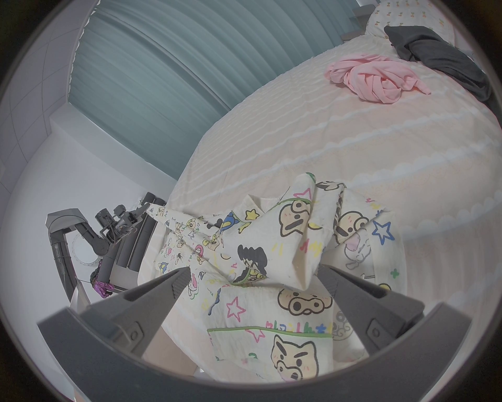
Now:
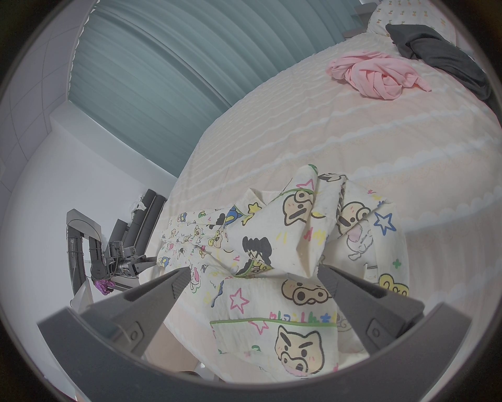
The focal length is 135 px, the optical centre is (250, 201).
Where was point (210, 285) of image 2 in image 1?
[208, 292]
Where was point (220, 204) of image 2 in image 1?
[218, 209]
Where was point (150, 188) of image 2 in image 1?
[149, 191]
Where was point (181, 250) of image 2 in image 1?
[179, 255]
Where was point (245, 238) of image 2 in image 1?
[241, 246]
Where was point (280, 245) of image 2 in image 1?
[275, 256]
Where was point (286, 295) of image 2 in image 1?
[283, 304]
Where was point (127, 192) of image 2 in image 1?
[127, 195]
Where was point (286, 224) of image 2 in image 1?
[282, 235]
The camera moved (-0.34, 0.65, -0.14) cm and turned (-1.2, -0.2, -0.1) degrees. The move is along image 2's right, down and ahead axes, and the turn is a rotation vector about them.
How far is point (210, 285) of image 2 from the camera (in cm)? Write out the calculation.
Match in image 1: (208, 292)
Lens distortion: too large to triangulate
Estimated depth ≈ 18.5 cm
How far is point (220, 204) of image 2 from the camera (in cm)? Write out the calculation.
Match in image 1: (218, 209)
Lens distortion: small
Without the rotation = (218, 209) rotated by (1.2, 0.2, 0.1) degrees = (219, 206)
Parallax in y = 206 − 204 = 2 px, too small to triangulate
Estimated depth ≈ 33.4 cm
